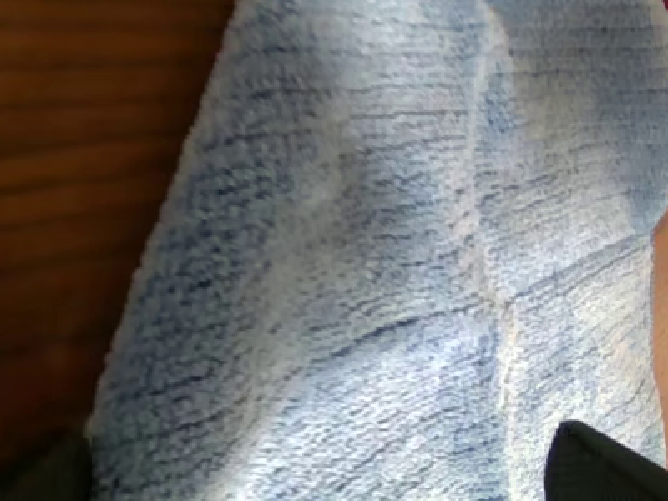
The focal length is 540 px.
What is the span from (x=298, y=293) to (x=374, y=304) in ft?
0.085

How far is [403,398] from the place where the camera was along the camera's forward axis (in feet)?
0.514

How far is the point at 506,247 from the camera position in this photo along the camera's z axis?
0.600ft

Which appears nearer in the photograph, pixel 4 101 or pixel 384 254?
pixel 4 101

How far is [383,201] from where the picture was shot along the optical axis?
0.458 feet

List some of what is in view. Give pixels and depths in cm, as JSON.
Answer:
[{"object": "cloth", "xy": [323, 500], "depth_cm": 13.7}]

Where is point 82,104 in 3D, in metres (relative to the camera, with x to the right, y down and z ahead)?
(-0.047, -0.027, 0.099)

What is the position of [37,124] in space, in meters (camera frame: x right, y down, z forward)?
(-0.053, -0.022, 0.094)

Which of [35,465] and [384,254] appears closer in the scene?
[35,465]

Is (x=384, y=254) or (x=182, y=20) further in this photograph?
(x=384, y=254)

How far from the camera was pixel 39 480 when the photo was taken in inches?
2.98

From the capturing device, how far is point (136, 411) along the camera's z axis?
0.101m

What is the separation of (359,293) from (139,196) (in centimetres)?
6.0

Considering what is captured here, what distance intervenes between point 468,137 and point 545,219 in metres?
0.055

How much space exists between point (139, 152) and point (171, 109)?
1.2 cm

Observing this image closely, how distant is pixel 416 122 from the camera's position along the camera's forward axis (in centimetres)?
14.4

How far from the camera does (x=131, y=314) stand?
4.03 inches

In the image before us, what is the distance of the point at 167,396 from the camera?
10.4 centimetres
